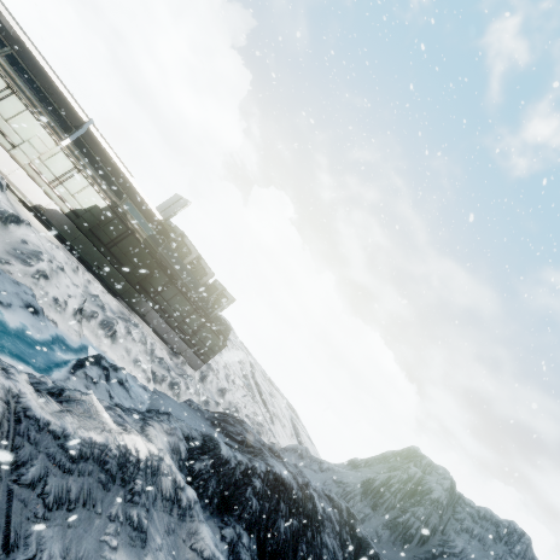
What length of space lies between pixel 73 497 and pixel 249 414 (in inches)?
1178

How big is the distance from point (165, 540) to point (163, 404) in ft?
31.8

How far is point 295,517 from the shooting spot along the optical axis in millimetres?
14295

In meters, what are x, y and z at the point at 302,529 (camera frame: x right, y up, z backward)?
(0.87, -9.54, -14.66)

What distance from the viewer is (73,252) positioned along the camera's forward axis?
19161mm

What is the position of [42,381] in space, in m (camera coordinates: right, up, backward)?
(-4.36, -1.89, -7.36)

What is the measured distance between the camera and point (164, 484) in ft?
27.3

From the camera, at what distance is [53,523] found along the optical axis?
5.14m

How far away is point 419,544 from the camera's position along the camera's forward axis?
2681cm

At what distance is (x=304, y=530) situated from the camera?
14789 mm

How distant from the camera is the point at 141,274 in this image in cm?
2112

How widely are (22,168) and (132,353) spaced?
9132mm

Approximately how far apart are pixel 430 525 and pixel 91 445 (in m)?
30.1

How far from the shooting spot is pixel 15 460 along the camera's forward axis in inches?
201

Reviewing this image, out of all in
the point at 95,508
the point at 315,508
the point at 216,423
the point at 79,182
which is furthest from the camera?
the point at 216,423

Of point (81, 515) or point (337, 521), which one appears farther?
point (337, 521)

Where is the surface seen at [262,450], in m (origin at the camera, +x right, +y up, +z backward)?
(-0.69, -6.94, -15.67)

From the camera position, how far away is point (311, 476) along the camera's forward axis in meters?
31.2

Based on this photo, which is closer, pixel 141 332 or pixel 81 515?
pixel 81 515

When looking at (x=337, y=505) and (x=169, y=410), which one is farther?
(x=337, y=505)

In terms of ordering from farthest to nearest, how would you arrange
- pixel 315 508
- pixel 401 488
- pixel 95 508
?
pixel 401 488 → pixel 315 508 → pixel 95 508

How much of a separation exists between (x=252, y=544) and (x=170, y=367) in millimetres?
11791

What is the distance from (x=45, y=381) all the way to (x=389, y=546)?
2800cm
